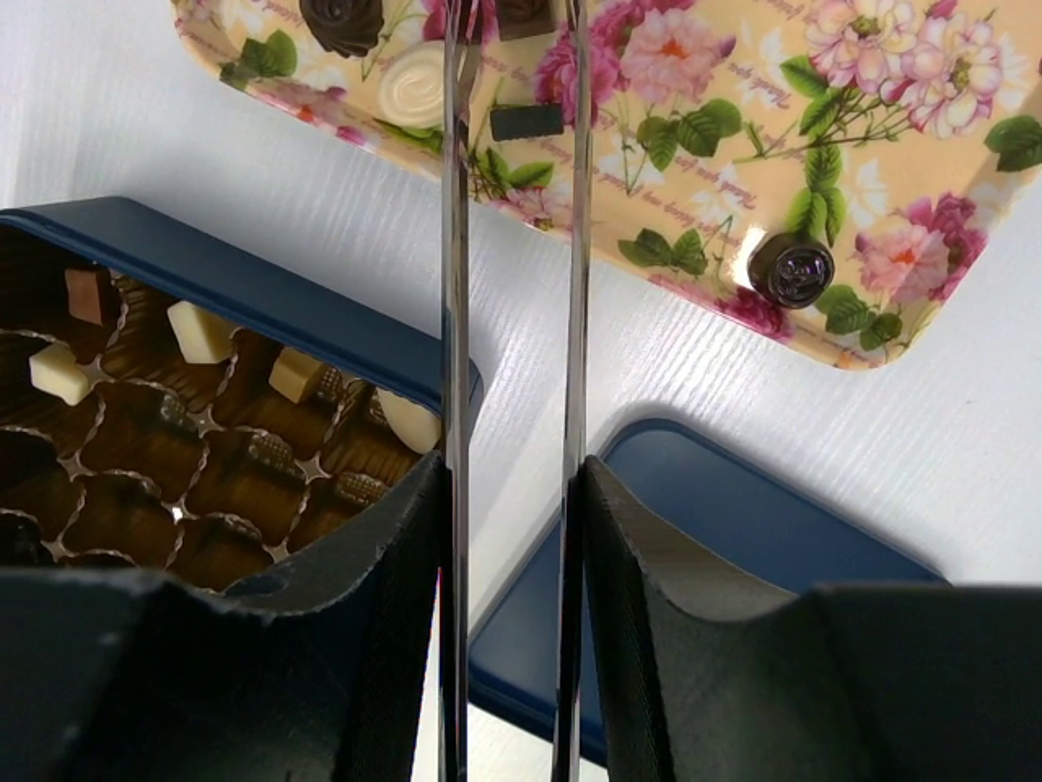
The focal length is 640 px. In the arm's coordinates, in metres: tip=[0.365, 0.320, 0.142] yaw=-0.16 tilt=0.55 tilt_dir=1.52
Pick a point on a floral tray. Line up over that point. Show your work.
Floral tray: at (866, 126)
Spot straight below the gripper: (537, 340)
Offset right in the picture ~ 0.117 m
Offset up in the picture ~ 0.083 m
Picture right, in the arm's axes = (cos(yaw), sin(yaw)) = (cos(-0.16), sin(-0.16)) = (0.987, -0.159)
Picture up, in the arm's axes = (-sin(yaw), cos(yaw)) = (0.159, 0.987)
Move = offset right * picture right + offset up * picture up = 0.117 * (0.987, -0.159) + 0.083 * (0.159, 0.987) = (0.129, 0.063) m
New position = tip + move = (0.365, 0.320) + (0.129, 0.063) = (0.494, 0.383) m
Length of the move = sqrt(0.129**2 + 0.063**2) = 0.144 m
Lined up before moving (within 0.02 m)? 0.144 >= 0.02, so no
